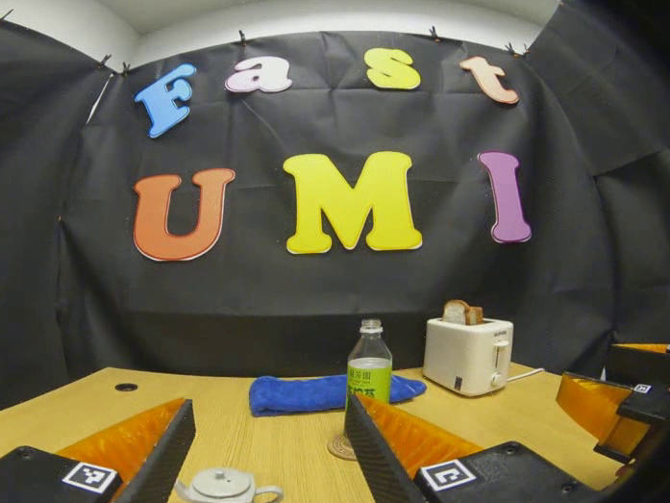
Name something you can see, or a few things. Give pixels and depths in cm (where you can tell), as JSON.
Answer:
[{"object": "blue towel", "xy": [317, 393], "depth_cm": 53.5}, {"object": "round coaster", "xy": [340, 446], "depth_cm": 35.5}, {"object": "teapot", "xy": [229, 495], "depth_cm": 16.4}, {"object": "white toaster", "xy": [467, 355], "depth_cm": 51.5}, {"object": "water bottle", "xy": [369, 366]}]

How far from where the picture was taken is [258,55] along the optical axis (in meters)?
0.938

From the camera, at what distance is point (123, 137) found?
2.686 feet

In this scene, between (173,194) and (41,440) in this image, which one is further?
(173,194)

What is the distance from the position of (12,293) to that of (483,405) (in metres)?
1.186

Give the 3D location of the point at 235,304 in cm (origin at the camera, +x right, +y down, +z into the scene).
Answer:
(-24.5, 14.9, 71.9)

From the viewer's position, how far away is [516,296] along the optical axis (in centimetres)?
74.6

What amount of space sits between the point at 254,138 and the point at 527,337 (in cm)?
102.5

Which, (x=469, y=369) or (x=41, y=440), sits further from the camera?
(x=469, y=369)

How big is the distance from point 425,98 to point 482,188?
387 mm

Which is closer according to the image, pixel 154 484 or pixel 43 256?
pixel 154 484

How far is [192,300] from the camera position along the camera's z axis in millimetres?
715

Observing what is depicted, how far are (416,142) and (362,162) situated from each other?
185 millimetres

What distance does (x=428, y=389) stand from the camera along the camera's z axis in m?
0.578

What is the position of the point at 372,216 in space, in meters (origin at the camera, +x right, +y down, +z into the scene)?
(0.099, -0.101, 0.786)

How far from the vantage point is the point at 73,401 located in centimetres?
36.5

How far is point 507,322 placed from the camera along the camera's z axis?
0.538 metres

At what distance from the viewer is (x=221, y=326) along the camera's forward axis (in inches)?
27.76
